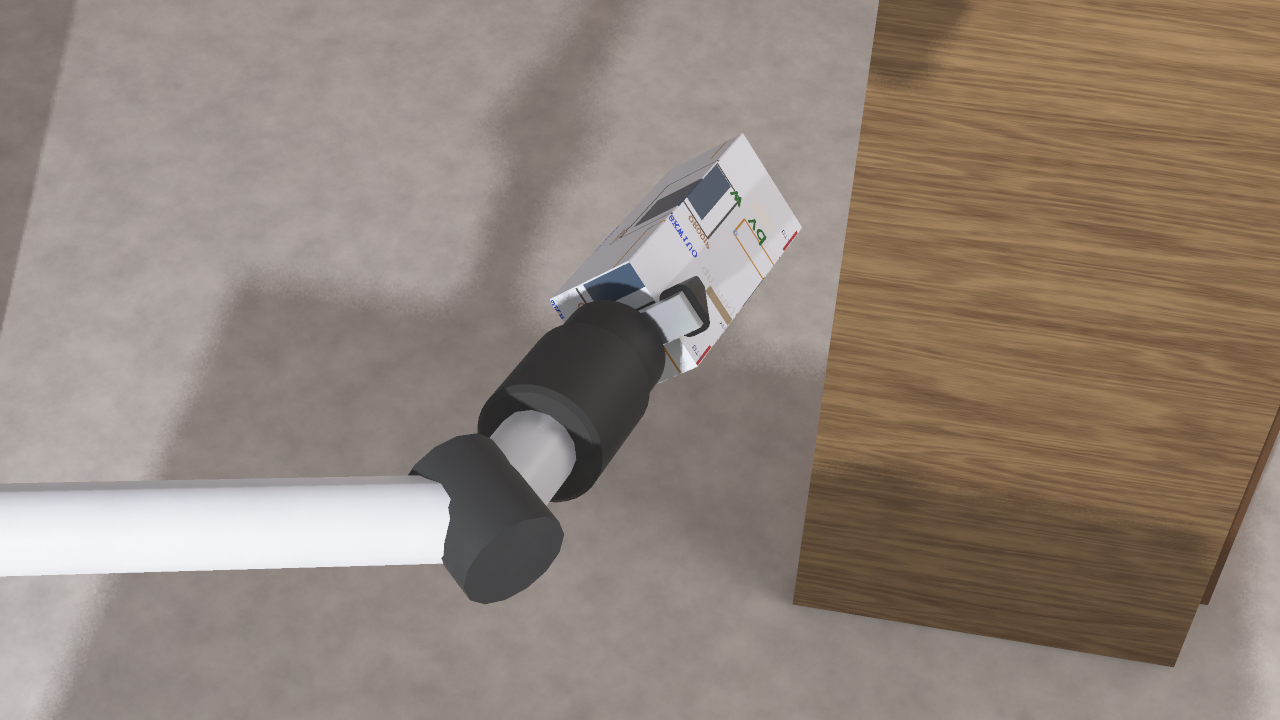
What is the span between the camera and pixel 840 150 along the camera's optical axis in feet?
10.20

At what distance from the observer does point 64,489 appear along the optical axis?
0.94 metres

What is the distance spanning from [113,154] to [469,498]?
2.25 meters

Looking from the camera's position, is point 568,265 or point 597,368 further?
point 568,265

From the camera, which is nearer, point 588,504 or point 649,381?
point 649,381

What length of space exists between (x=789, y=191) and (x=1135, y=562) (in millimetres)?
911

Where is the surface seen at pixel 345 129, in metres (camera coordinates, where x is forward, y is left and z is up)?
(3.112, 0.450, 0.352)

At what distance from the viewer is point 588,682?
246.6 centimetres

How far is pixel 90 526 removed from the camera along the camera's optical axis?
92.9cm

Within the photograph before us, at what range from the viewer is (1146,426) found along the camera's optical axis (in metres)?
2.19

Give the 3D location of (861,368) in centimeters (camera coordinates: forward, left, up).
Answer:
(220.2, -23.9, -0.9)

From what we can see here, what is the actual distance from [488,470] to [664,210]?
281 mm

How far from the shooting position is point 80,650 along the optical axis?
97.54 inches

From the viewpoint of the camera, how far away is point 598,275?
1.15 m

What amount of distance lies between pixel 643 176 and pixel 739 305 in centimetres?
187.0

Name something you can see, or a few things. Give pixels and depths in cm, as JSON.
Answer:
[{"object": "box", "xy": [688, 238], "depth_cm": 118.9}]

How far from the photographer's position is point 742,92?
319.3 centimetres

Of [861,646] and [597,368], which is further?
[861,646]
